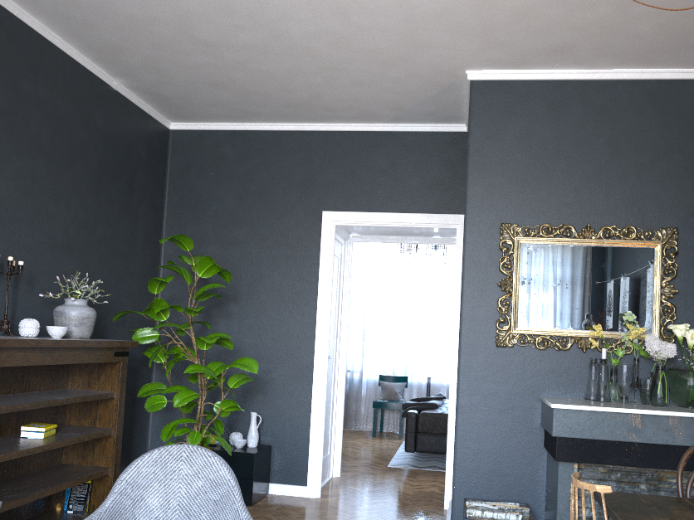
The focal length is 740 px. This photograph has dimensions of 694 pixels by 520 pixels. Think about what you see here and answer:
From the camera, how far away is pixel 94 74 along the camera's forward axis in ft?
16.5

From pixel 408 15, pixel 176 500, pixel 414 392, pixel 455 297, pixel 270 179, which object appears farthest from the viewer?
pixel 414 392

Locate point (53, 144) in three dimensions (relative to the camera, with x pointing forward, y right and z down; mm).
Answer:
(4547, -1800, -706)

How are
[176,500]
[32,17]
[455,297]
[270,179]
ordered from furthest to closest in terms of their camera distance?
[270,179]
[455,297]
[32,17]
[176,500]

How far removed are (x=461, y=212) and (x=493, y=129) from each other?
120 cm

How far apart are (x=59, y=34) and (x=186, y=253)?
2120 millimetres

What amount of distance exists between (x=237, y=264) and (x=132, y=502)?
11.5ft

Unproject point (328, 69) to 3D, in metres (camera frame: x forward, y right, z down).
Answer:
(4.85, -0.12, -1.24)

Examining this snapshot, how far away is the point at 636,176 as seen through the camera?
453 centimetres

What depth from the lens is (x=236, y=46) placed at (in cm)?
455

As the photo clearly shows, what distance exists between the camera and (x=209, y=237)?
6.12 m

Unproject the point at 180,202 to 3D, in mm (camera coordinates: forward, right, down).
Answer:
(6194, -1395, -478)

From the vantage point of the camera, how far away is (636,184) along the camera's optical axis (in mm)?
4525

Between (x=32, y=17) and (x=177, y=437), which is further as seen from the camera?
(x=177, y=437)

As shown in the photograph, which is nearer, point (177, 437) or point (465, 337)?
point (465, 337)

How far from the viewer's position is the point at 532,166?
182 inches

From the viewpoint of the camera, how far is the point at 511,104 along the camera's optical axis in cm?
470

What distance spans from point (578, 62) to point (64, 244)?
3383 mm

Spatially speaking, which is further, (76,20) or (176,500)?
(76,20)

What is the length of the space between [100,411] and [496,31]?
3.30 m

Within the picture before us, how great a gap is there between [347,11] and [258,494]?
137 inches

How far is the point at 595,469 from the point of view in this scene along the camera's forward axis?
14.2 feet

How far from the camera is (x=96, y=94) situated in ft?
16.6
